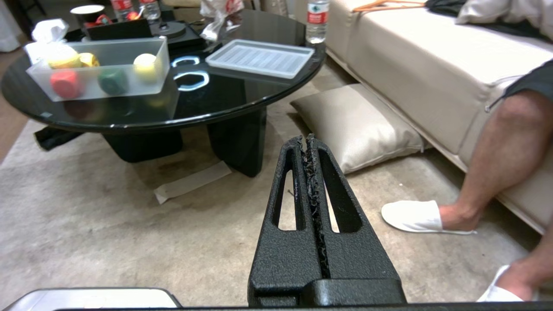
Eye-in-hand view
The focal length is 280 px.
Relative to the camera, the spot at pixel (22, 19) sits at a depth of 206.9 cm.
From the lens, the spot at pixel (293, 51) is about 83.1 cm away.
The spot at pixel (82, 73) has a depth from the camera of 59.7 cm.
